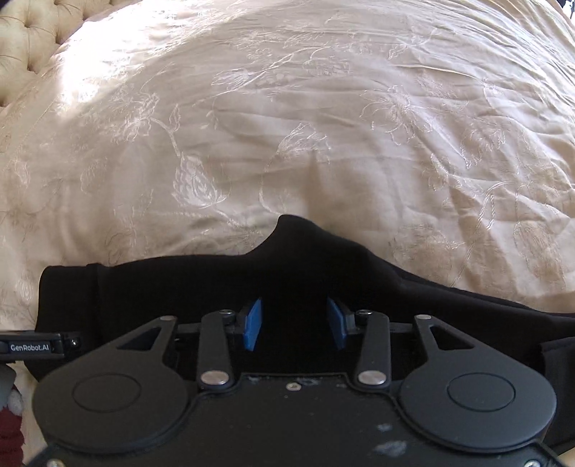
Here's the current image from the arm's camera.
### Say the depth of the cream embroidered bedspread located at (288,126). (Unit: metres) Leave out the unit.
0.218

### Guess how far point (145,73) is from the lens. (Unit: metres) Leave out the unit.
0.327

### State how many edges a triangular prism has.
Nine

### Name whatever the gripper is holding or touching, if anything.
Possibly touching the dark fabric

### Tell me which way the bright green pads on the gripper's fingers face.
The pads on the gripper's fingers are blue rather than green, and they face each other.

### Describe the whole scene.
A black gripper with two blue-padded fingers is positioned over a dark piece of clothing. The garment lies across a wrinkled, cream-coloured cover with stitched floral patterns, and a bit of tufted upholstery shows in the top left corner.

